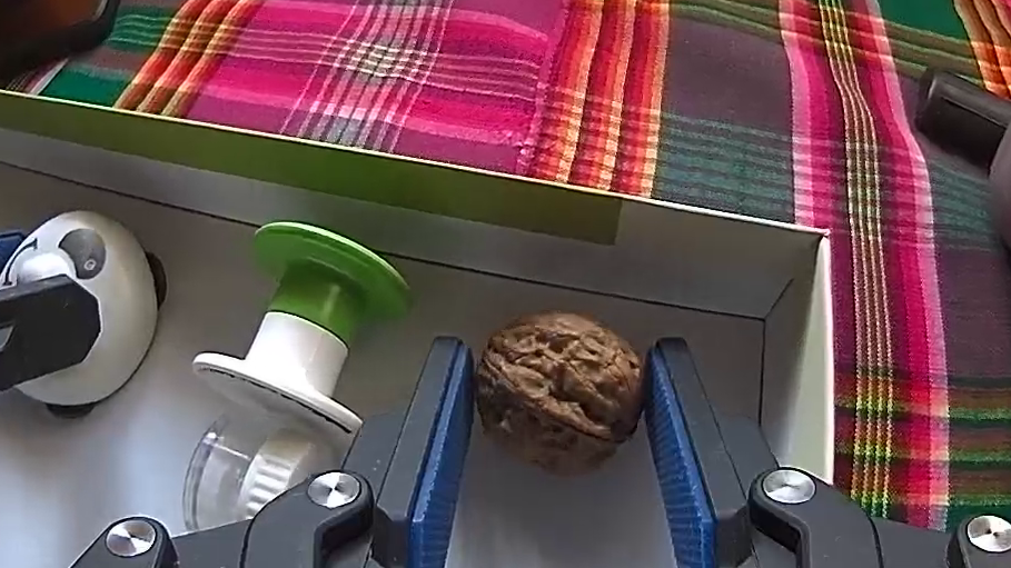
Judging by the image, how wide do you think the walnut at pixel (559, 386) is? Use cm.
Somewhere near 2.8 centimeters.

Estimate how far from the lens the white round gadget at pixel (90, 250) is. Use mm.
Looks like 124 millimeters.

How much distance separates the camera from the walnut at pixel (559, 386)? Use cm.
Estimated at 10.8 centimeters.

